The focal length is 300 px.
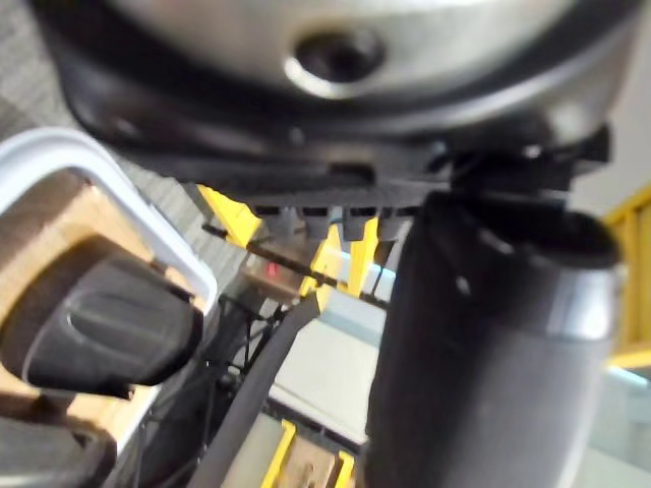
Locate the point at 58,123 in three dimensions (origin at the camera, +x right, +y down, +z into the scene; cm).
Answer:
(-69.5, -33.7, 73.7)

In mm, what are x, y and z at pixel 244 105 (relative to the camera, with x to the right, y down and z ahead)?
(-15, -24, 47)

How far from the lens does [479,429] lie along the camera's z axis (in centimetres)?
5.0

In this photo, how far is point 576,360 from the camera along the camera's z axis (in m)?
0.04

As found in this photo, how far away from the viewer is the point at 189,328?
1.807 feet

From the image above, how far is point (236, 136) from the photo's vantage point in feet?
0.16

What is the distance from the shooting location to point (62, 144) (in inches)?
10.98

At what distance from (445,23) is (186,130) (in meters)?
0.04

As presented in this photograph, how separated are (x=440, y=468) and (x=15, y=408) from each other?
463 millimetres

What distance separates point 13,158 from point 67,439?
0.34 meters

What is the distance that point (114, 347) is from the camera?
405 millimetres

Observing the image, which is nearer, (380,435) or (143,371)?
(380,435)

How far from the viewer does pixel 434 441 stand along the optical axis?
5.4 centimetres

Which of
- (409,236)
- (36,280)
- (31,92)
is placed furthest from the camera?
(31,92)

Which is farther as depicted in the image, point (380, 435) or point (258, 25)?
point (380, 435)

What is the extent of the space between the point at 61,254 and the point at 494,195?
39.7 cm

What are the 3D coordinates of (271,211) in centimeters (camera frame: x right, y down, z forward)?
(-2.3, -1.6, 10.3)

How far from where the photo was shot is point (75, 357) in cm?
35.6

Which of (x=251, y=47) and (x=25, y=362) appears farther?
(x=25, y=362)

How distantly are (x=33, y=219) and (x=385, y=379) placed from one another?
0.36m

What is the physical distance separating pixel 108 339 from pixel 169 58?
0.46m

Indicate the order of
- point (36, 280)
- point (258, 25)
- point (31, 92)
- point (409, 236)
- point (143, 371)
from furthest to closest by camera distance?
point (31, 92), point (143, 371), point (36, 280), point (409, 236), point (258, 25)

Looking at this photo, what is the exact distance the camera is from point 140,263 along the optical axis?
1.318ft
